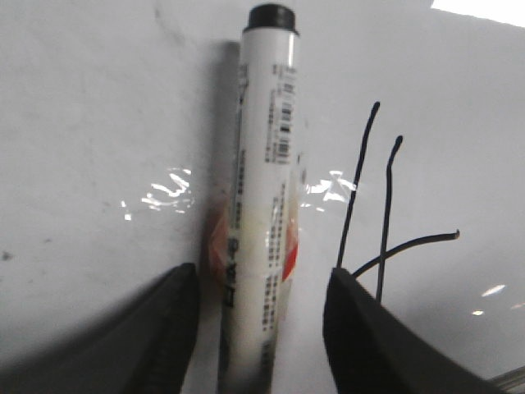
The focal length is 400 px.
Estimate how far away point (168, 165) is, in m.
0.118
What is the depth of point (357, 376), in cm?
9.4
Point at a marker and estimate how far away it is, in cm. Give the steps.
Pixel: (267, 151)
Endpoints: (231, 197), (288, 201)
Size in pixels = sqrt((288 - 231)^2 + (201 - 197)^2) = 57 px
Physical size ≈ 1.5 cm
Depth = focal length * physical size / size in pixels = 400 * 1.5 / 57 = 10.5 cm
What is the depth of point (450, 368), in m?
0.070
